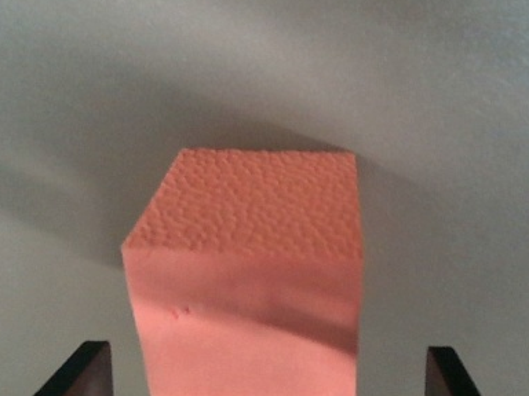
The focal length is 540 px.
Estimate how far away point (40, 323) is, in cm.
22.3
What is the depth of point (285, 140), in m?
0.18
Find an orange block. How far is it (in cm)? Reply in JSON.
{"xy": [241, 252], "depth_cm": 13.1}
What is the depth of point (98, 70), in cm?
17.0
